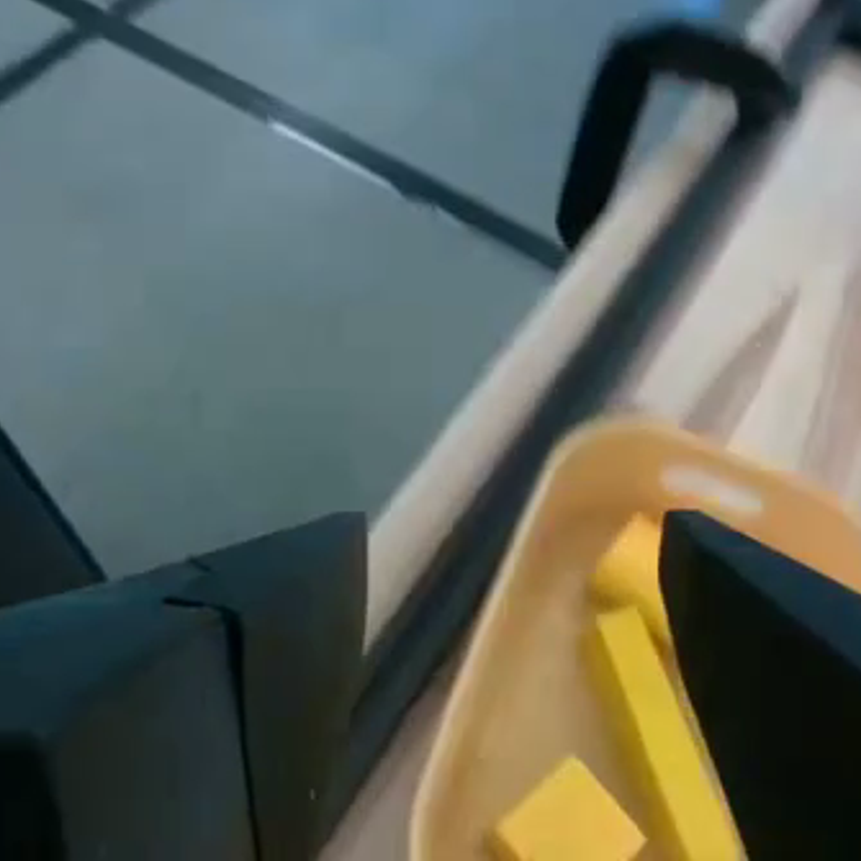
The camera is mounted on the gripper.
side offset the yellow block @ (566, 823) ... right: 2.3 cm
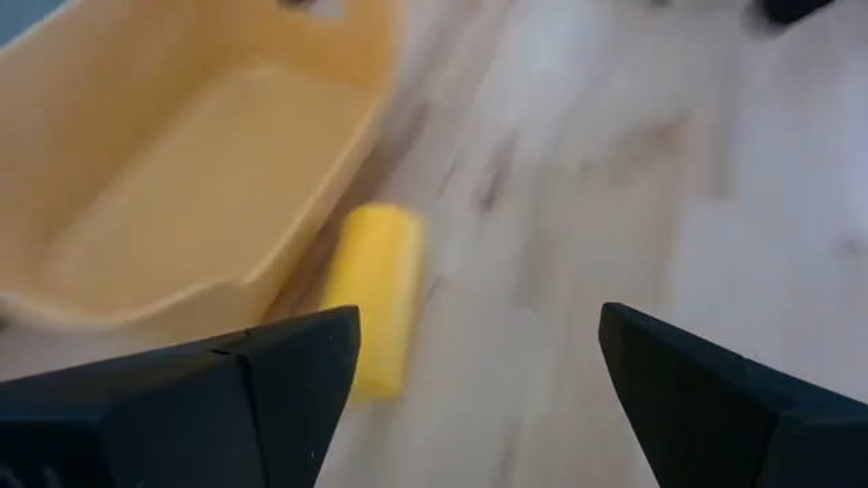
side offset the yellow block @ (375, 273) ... left: 3.1 cm
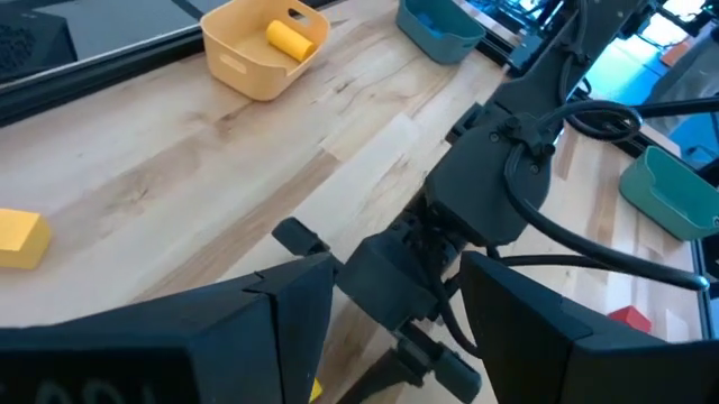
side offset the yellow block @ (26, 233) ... left: 23.5 cm
